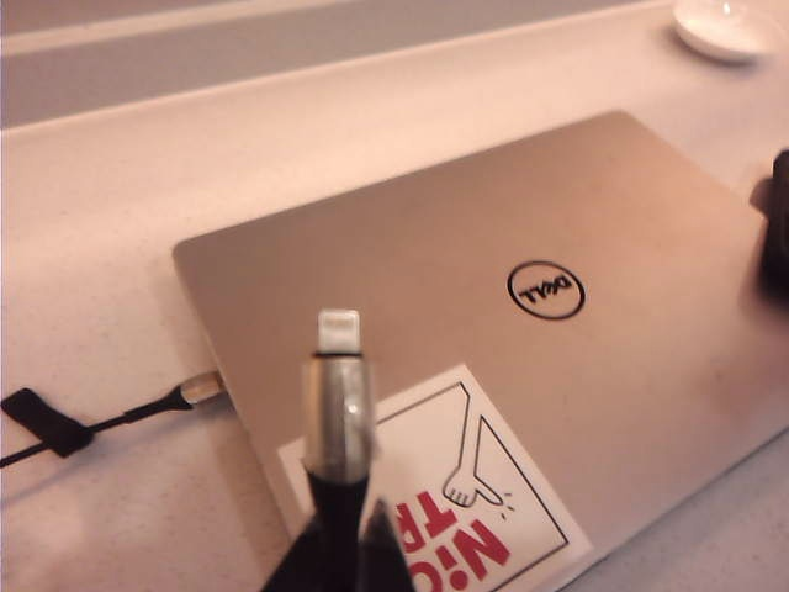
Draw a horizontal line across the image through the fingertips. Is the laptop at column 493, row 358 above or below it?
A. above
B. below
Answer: A
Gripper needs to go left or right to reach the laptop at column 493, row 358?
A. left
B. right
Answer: B
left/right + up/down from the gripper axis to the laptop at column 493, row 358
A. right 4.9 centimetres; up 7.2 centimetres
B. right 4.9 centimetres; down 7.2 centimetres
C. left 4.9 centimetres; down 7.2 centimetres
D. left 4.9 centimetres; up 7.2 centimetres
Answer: B
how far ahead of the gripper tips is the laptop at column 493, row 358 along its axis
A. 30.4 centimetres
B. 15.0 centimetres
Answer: B
